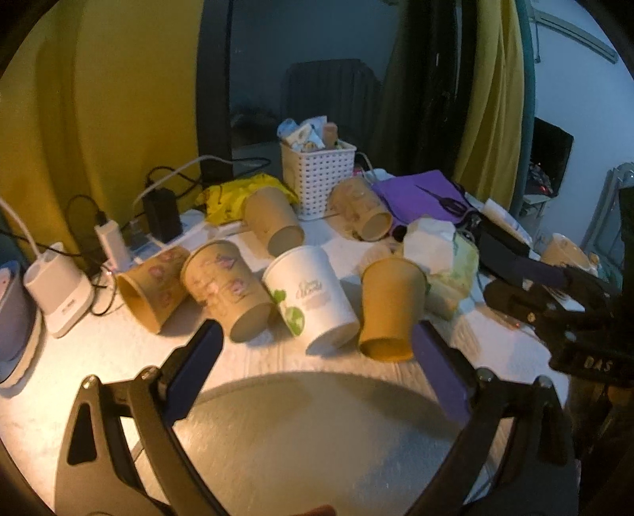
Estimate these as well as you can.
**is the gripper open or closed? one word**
Open

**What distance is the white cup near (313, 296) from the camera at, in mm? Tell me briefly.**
About 197 millimetres from the camera.

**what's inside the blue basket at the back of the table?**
The basket is white, not blue, and it holds some small packets and other odds and ends.

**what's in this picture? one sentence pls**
An open black gripper faces a cluttered white table with several paper cups, a basket, cables and a round grey surface, with yellow curtains behind.

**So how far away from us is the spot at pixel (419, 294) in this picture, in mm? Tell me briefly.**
Maybe 206 millimetres.

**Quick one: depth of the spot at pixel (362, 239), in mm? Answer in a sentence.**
The spot at pixel (362, 239) sits about 357 millimetres away.

